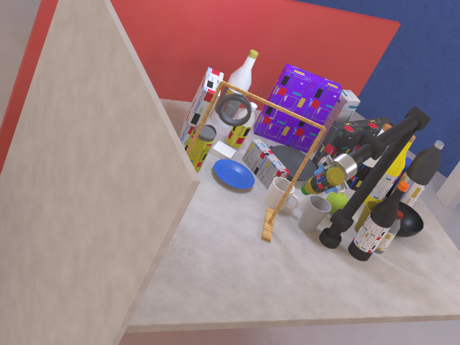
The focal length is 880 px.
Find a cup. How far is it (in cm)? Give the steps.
Position in the image: (313, 213)
Opposite edges: (299, 228), (324, 198)
Apparent size = sqrt((324 - 299)**2 + (228 - 198)**2) = 39 px
Real size ~ 12.4 cm
Depth = focal length * real size / apparent size = 880 * 12.4 / 39 = 279.8 cm
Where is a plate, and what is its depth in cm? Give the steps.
Position in the image: (233, 174)
Opposite edges: (214, 164), (253, 183)
Apparent size = sqrt((253 - 214)**2 + (183 - 164)**2) = 43 px
Real size ~ 14.4 cm
Depth = focal length * real size / apparent size = 880 * 14.4 / 43 = 294.7 cm
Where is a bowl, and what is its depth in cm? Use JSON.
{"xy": [294, 162], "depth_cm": 309.3}
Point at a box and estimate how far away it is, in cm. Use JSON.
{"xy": [300, 100], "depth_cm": 306.3}
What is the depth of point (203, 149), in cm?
274.5
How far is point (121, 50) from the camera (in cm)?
225.6
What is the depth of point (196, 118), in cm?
285.1
